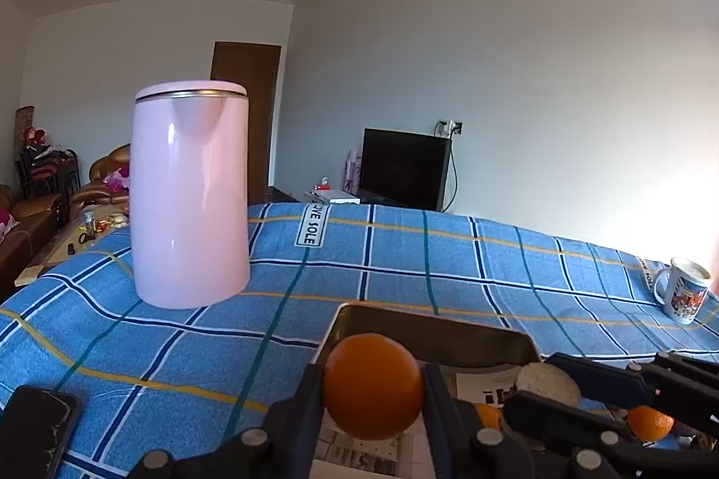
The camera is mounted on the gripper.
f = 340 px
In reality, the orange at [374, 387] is 3.3 centimetres wide.
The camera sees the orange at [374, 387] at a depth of 10.2 centimetres.
